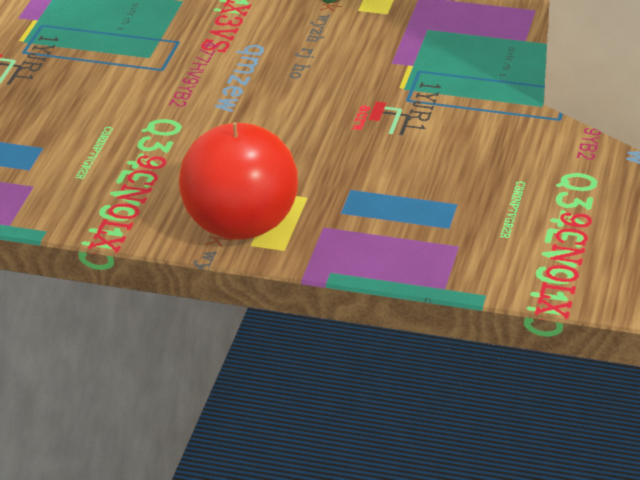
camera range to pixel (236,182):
121 centimeters.
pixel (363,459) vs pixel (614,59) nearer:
Pixel (614,59).
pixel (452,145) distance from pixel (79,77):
28 centimeters.
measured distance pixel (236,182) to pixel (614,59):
28 centimeters.
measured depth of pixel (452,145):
133 centimeters.
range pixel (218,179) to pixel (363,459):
113 centimeters.
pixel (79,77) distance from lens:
141 centimeters.
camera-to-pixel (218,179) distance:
121 centimeters.
